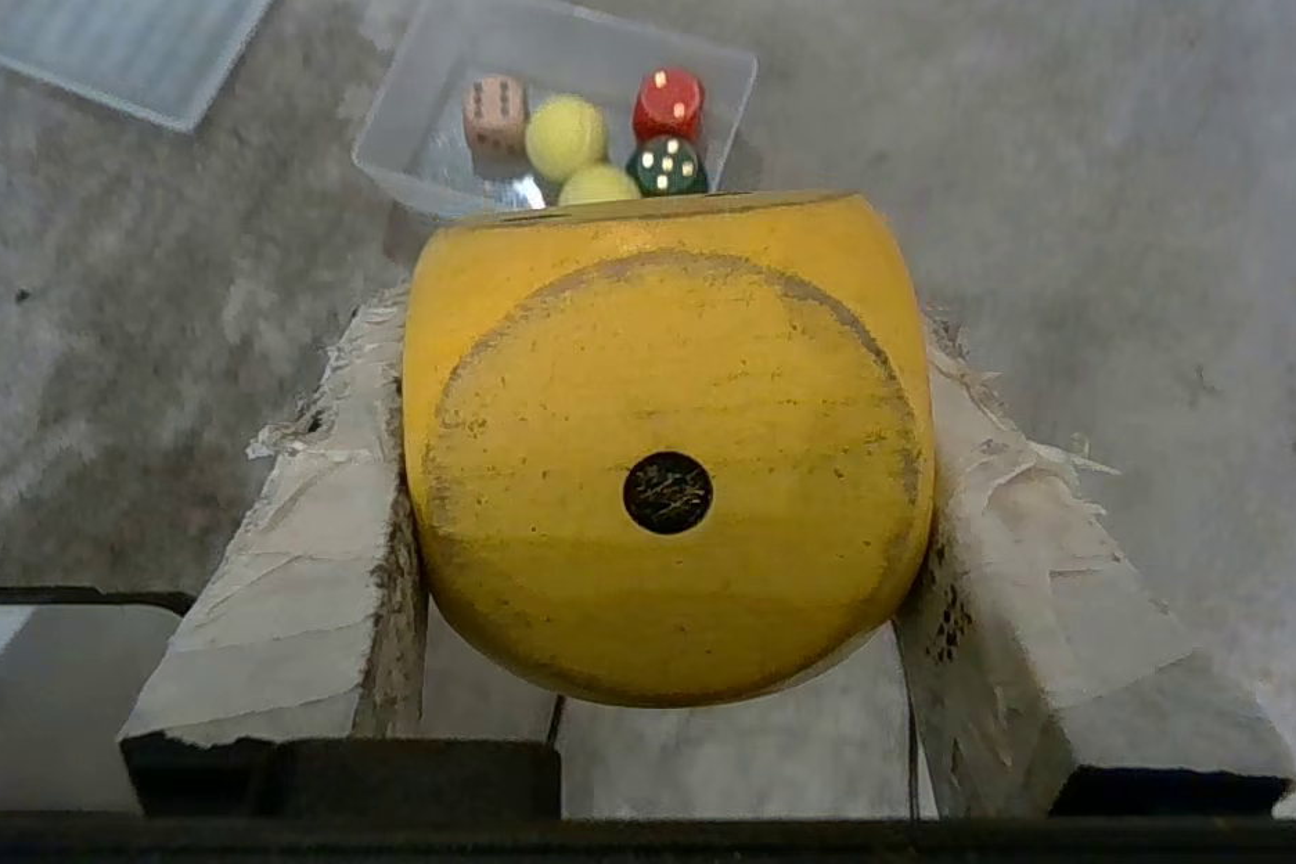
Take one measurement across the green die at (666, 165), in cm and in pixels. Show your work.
Actual span ≈ 5.6 cm
Endpoints: (626, 168), (702, 163)
Span in pixels = √((702 − 626)² + (168 − 163)²) = 76 px
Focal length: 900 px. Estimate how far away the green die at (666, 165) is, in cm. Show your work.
Distance from the camera = focal length × actual span / span in pixels = 900 × 5.6 / 76 = 66.3 cm
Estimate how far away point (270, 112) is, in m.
0.76
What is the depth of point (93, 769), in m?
0.40
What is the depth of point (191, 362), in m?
0.70
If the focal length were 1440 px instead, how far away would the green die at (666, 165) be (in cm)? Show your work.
Distance from the camera = focal length × actual span / span in pixels = 1440 × 5.6 / 76 = 106.1 cm
